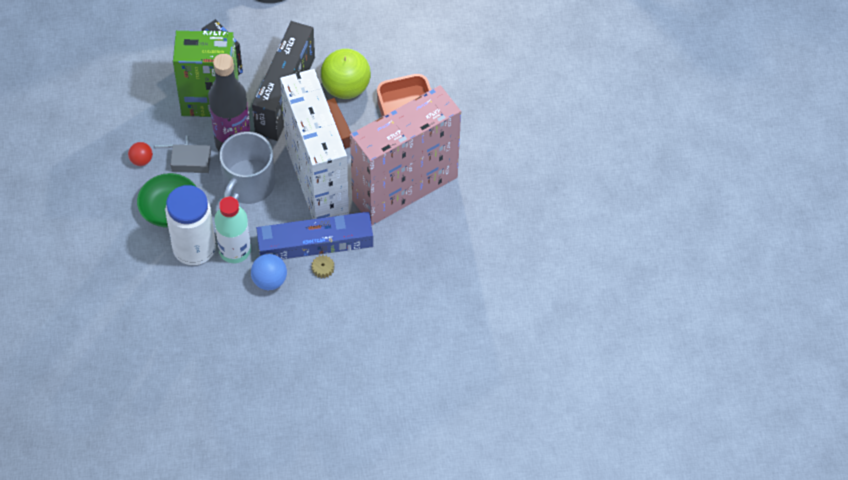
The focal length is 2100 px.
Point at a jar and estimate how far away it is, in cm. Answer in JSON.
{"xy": [190, 225], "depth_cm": 321.8}
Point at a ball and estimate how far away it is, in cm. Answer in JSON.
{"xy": [268, 272], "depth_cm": 326.3}
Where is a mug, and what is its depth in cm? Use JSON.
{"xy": [247, 167], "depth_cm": 341.4}
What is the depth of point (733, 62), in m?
3.535
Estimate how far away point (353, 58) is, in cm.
343.6
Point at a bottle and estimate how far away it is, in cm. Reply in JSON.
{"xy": [227, 102], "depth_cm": 329.8}
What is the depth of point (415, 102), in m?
3.248
